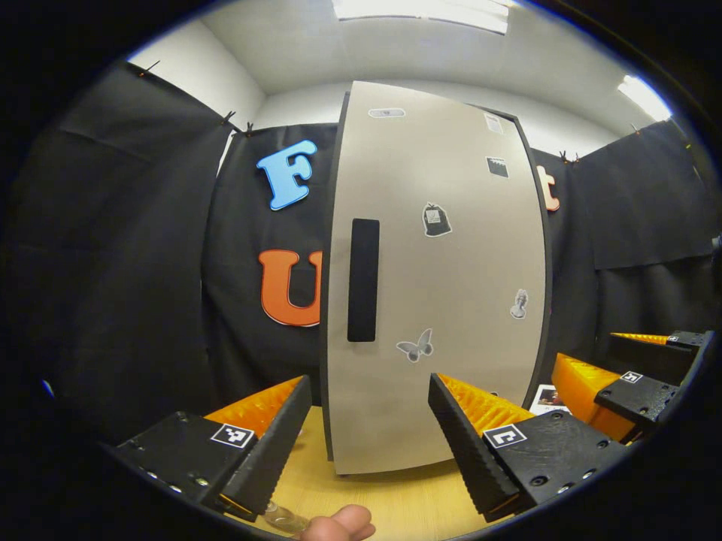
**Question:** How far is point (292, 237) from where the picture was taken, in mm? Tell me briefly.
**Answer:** Point (292, 237) has a depth from the camera of 831 mm.

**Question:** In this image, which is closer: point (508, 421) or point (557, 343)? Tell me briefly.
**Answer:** In the depth comparison of point (508, 421) and point (557, 343), the closer one is point (508, 421).

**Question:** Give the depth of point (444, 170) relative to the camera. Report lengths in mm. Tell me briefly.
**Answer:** The distance between the lens and point (444, 170) is 340 mm.

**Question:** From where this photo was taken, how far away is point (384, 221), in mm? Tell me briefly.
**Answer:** The distance from the camera to point (384, 221) is 336 mm.

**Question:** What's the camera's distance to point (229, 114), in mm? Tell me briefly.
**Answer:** From the viewpoint of this photo, point (229, 114) is 787 mm away.

